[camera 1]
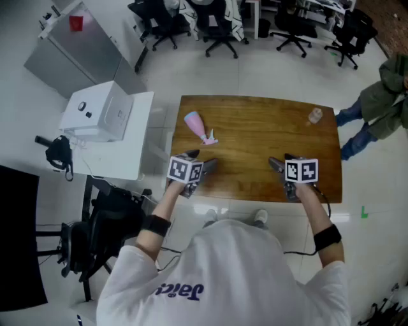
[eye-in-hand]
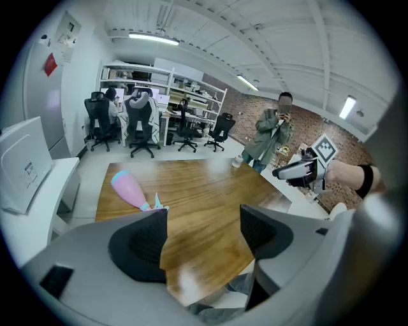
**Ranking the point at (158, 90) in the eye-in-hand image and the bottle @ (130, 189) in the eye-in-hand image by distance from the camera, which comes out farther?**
It would be the point at (158, 90) in the eye-in-hand image.

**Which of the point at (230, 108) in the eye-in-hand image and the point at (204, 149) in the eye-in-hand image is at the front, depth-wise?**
The point at (204, 149) in the eye-in-hand image is the nearer one.

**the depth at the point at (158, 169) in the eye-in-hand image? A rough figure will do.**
0.5 m.

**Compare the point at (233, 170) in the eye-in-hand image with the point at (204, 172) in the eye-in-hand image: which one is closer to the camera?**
The point at (204, 172) in the eye-in-hand image, I think.

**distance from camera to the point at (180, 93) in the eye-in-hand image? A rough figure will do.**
It's roughly 2.4 m from the lens.

